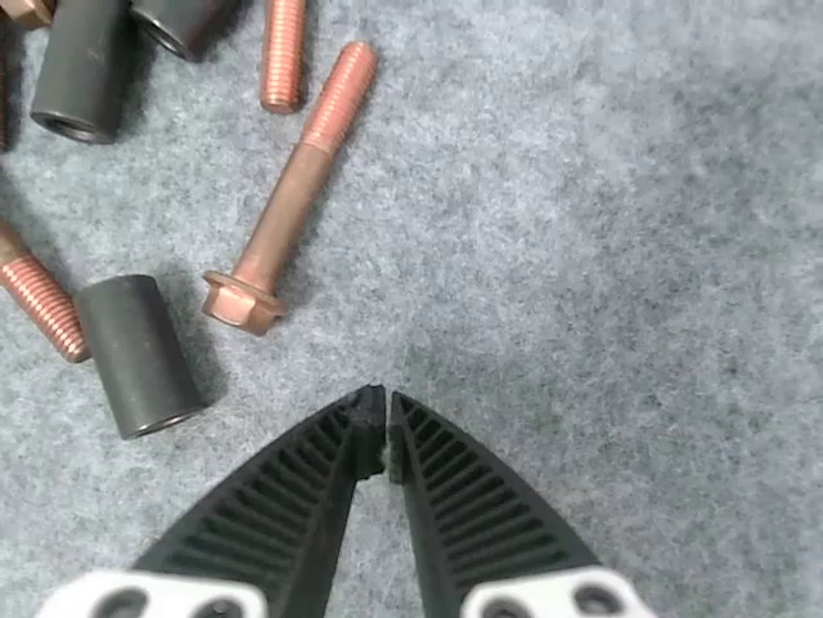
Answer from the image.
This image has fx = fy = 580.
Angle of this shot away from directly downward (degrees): 7
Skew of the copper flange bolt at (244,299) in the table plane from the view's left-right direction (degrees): 72
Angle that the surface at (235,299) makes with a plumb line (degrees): 84
